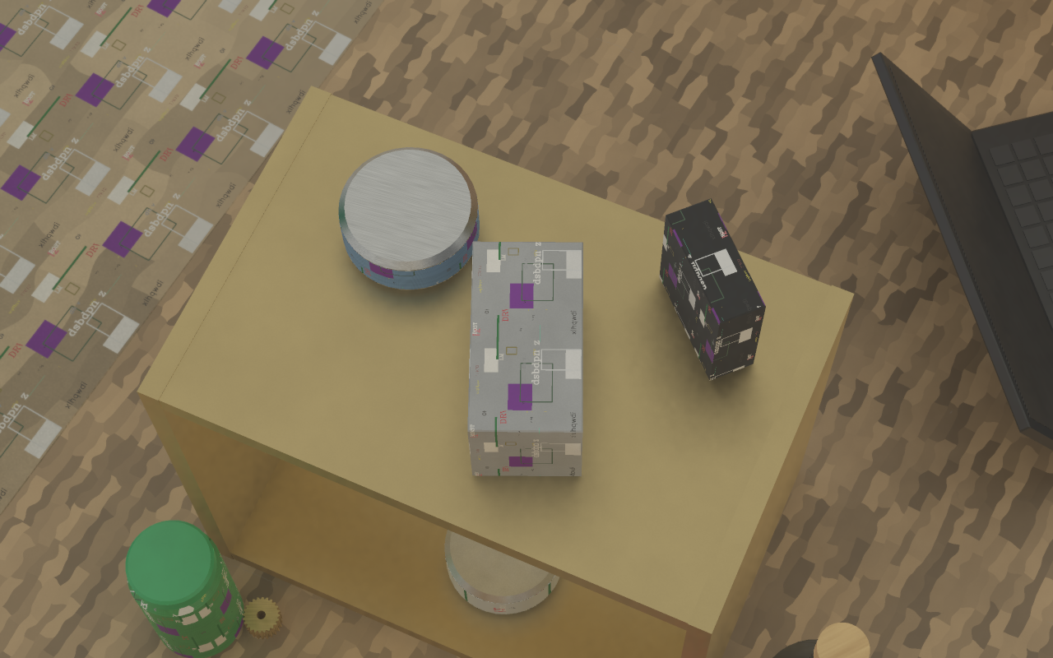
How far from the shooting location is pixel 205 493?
1.351 m

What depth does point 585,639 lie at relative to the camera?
1428 millimetres

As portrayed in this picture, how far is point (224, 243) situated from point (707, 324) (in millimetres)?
309

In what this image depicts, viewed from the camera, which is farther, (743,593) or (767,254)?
(767,254)

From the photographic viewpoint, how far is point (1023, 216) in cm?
156.7

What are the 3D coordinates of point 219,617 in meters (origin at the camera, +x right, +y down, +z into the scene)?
(-0.213, 0.200, 1.383)

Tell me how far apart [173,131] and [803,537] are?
54.99 inches

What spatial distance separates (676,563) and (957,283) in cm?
50.8

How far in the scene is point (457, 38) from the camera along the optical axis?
1.660 metres

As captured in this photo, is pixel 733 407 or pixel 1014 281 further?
pixel 1014 281

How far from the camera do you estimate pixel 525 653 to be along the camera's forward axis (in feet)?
4.674

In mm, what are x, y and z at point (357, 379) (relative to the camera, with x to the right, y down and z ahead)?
(-102, 30, 1201)

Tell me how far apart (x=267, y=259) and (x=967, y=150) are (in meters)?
0.601

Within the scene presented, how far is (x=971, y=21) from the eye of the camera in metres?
1.659

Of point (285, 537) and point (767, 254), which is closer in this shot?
point (285, 537)

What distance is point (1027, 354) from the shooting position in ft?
4.637

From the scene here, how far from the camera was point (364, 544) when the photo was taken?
4.791ft
